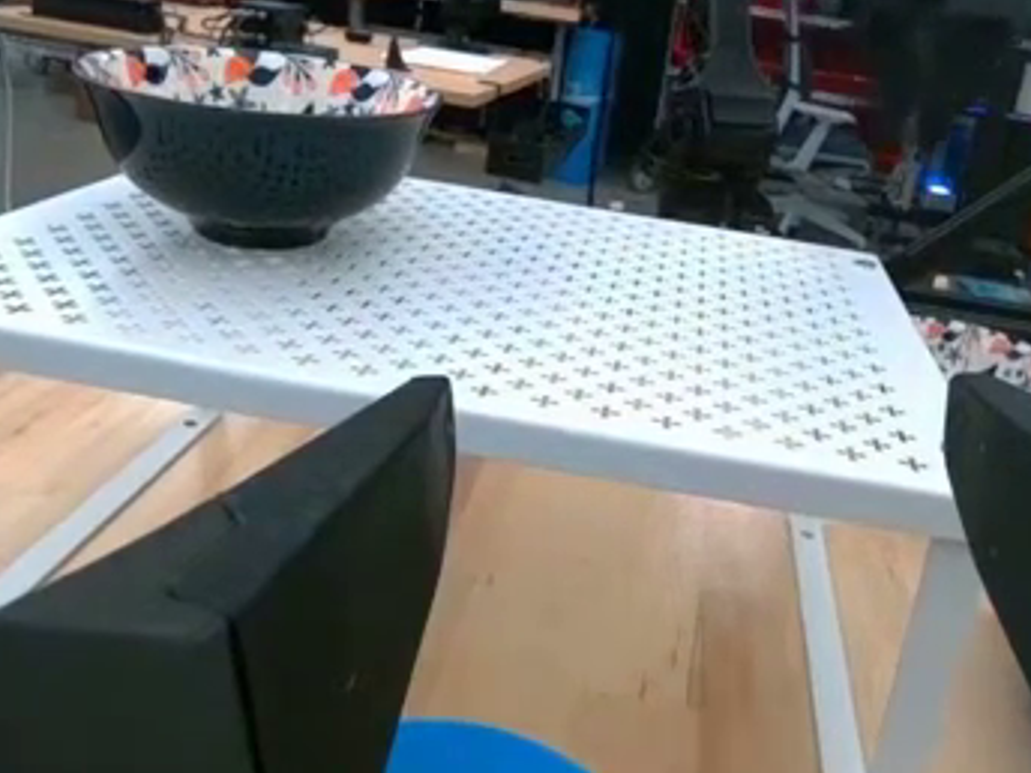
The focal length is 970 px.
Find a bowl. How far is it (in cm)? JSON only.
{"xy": [265, 139], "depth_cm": 29.1}
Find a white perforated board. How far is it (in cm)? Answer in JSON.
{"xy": [690, 358], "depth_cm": 29.1}
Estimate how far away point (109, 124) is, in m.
0.307
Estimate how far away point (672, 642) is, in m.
0.374
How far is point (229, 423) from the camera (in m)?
0.476
